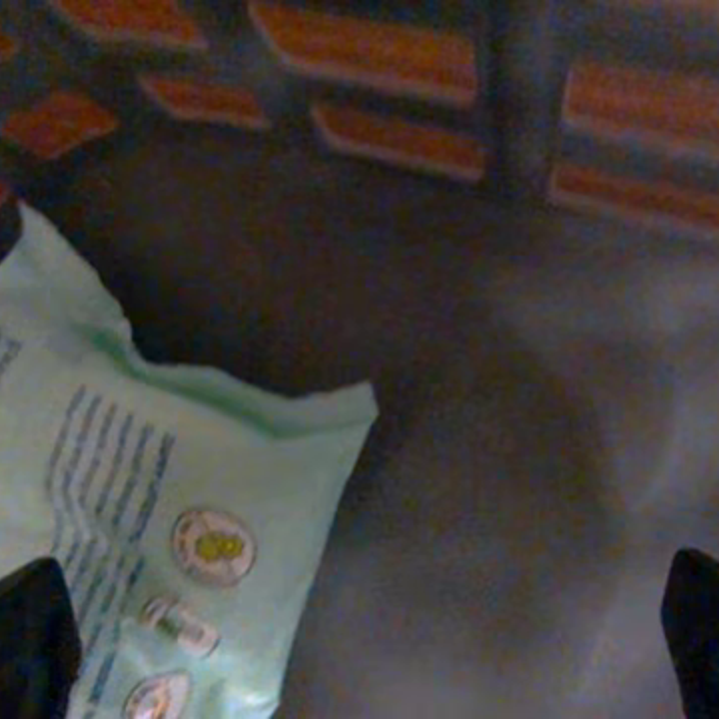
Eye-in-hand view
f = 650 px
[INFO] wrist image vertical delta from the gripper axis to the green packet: Up: 13 millimetres.
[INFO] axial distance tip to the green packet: 12 millimetres.
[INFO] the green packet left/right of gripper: Left.
